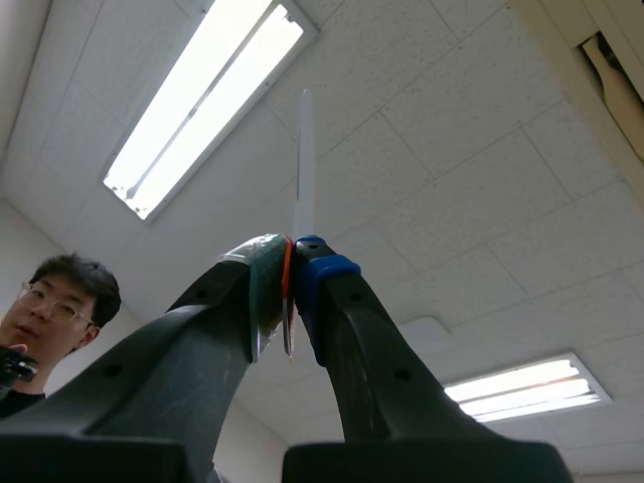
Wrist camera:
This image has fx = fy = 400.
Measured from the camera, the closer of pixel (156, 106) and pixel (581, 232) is pixel (581, 232).
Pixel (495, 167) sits 1.23 meters from the camera.
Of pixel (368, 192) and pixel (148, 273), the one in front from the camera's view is pixel (368, 192).
